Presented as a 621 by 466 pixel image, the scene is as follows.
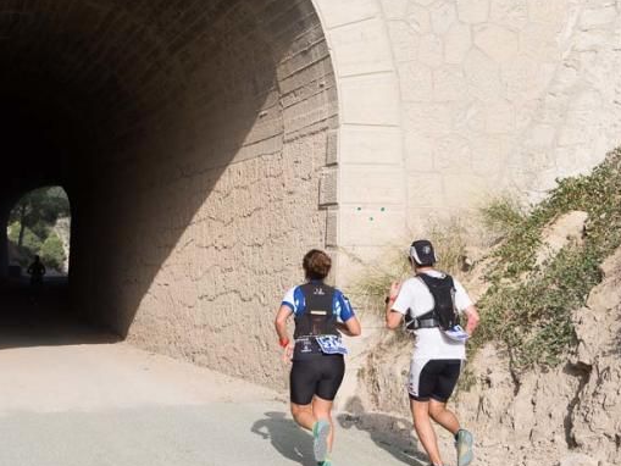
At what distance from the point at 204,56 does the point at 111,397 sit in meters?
4.19

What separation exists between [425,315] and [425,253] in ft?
1.29

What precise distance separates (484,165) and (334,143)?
1598 mm

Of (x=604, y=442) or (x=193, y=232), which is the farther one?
(x=193, y=232)

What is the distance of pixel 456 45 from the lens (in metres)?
8.71

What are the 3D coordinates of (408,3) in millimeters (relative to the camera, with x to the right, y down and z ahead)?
(949, -2264, 8553)

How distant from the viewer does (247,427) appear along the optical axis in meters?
6.94

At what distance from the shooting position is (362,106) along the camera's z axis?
27.1 feet

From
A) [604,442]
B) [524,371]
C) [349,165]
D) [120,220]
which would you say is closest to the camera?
[604,442]

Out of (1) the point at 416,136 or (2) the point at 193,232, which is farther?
(2) the point at 193,232

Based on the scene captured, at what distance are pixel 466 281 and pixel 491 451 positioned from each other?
2245 millimetres

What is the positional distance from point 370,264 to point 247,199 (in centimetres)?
212

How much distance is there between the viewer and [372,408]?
7550 millimetres

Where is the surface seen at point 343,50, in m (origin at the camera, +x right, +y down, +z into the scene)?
(0.31, -1.74, 8.25)

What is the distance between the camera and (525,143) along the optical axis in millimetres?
8857

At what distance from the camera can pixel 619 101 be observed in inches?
355

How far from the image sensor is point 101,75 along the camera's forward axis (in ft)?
42.2

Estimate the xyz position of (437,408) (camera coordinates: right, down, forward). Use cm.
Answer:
(80, 111, 549)

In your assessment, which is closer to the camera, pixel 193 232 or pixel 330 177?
pixel 330 177

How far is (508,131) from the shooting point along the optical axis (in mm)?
8828

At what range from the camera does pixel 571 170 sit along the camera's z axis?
8.85m

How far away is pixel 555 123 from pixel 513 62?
76cm

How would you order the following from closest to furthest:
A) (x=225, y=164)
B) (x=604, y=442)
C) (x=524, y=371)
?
(x=604, y=442) → (x=524, y=371) → (x=225, y=164)
